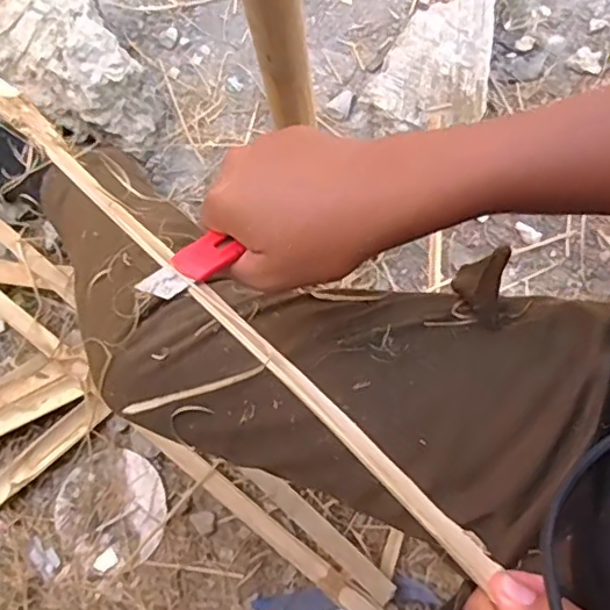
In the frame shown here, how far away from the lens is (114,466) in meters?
0.735

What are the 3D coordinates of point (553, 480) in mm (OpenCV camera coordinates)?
(135, 95, 361)

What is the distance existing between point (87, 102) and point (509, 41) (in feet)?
1.771

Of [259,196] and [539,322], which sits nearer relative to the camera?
[259,196]

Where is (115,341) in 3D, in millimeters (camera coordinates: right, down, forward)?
(-130, 24, 453)

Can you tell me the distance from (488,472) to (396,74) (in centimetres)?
52.7

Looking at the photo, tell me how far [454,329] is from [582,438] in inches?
3.58

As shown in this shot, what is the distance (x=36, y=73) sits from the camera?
0.806 metres

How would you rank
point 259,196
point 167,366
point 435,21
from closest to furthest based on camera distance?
point 259,196 < point 167,366 < point 435,21

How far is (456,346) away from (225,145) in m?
0.534

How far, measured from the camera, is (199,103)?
863mm

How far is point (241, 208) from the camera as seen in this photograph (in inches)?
13.56

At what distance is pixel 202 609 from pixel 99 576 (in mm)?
116

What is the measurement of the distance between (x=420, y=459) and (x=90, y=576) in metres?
0.479

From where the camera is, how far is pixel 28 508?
0.733 m

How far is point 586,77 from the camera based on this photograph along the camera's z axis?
0.813 metres

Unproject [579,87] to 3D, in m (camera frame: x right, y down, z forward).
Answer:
(0.347, -0.275, 0.811)

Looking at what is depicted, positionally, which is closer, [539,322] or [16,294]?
[539,322]

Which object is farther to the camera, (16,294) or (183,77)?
(183,77)

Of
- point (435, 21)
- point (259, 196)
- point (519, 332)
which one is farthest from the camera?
point (435, 21)

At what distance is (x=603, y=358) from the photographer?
0.361 metres

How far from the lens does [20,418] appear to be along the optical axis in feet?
2.449

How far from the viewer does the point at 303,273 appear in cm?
35.1
